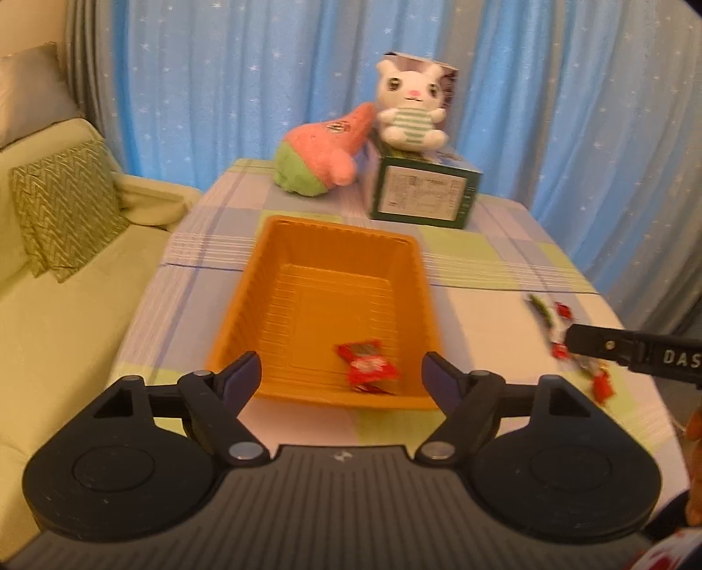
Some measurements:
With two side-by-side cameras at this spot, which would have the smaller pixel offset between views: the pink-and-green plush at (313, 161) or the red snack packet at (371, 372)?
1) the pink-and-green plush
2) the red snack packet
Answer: 1
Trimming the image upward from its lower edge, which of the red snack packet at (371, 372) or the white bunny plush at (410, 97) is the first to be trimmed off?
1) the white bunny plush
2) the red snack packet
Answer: 2
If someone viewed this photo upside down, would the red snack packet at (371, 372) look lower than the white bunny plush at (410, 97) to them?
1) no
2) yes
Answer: 1
